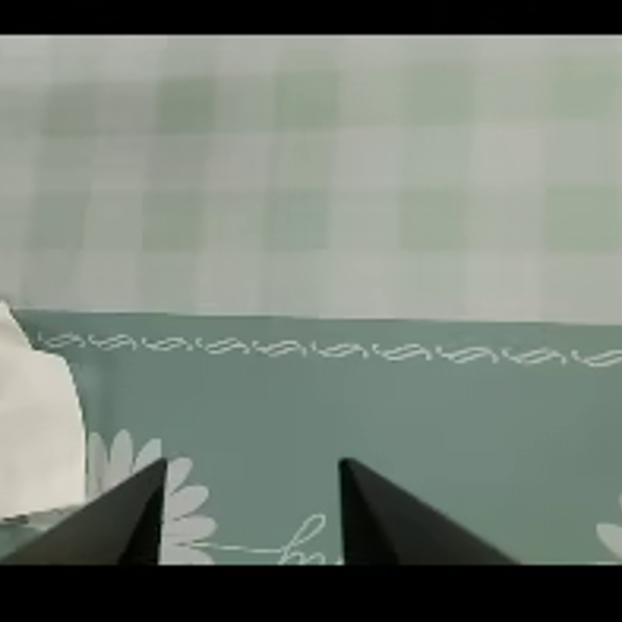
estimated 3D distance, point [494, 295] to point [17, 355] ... 29 cm
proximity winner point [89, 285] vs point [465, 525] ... point [465, 525]
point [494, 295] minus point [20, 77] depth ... -8 cm
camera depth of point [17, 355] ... 43 cm
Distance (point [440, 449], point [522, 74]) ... 23 cm
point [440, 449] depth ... 40 cm
